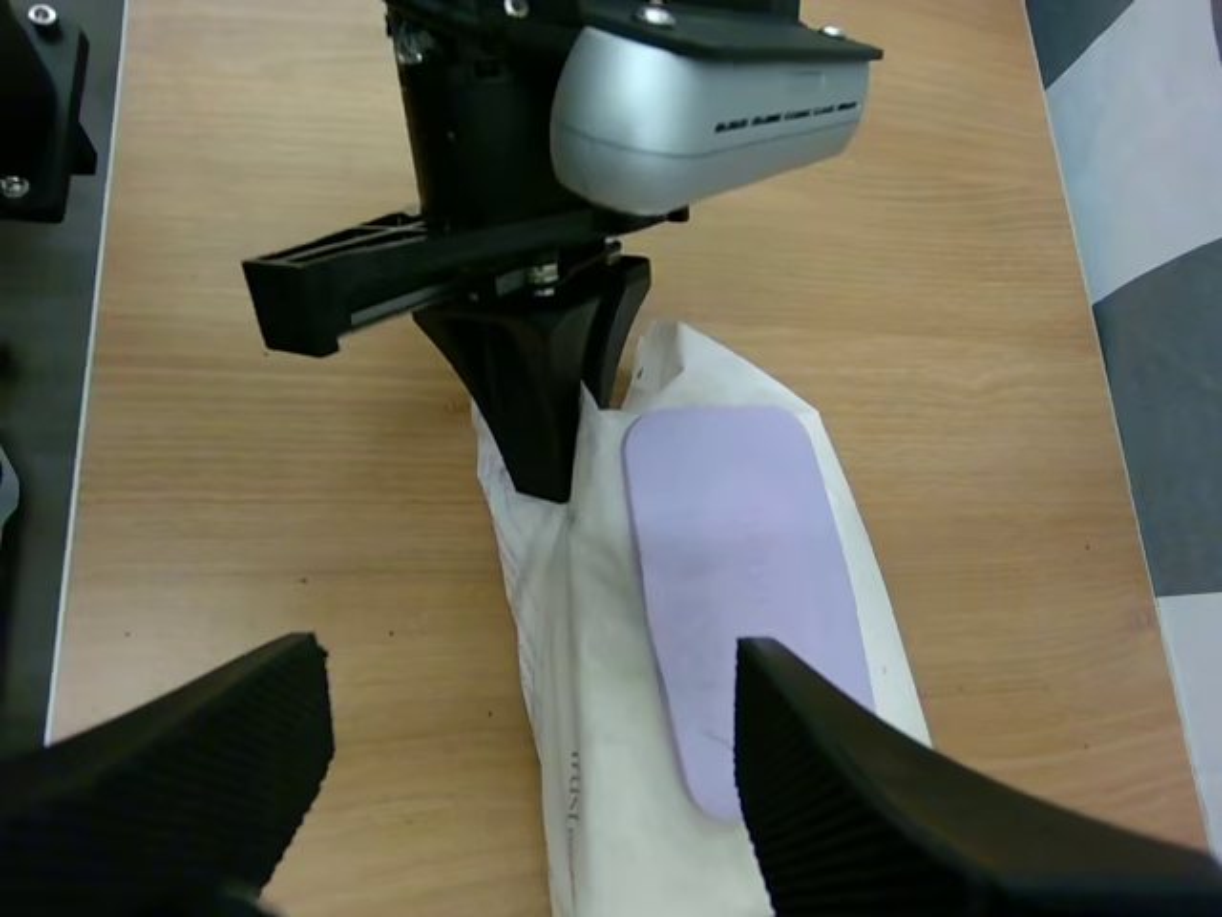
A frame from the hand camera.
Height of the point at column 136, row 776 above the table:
180 mm
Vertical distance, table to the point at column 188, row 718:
171 mm
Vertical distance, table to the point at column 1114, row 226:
18 mm
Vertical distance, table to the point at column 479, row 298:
84 mm
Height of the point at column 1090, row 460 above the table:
0 mm
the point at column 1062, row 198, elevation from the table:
0 mm
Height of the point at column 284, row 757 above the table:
149 mm
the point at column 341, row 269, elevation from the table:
120 mm
